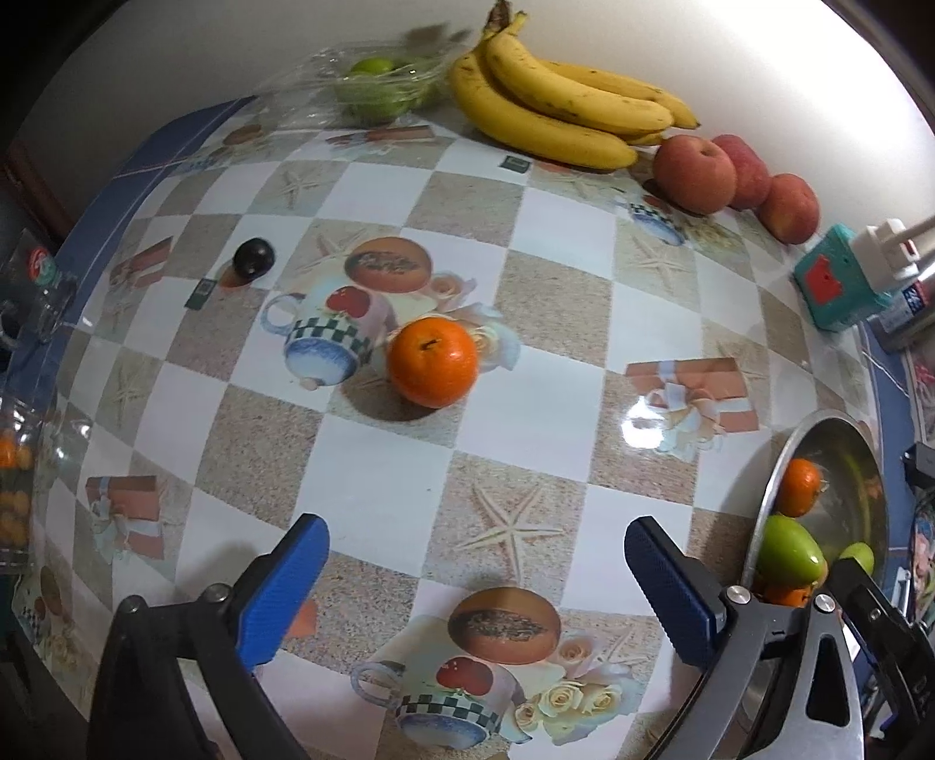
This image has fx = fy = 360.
(1) Compute the position of the dark plum relative to the camera in mm. Axis convention: x right, y down, z forward.
Solution: (-131, -92, 171)
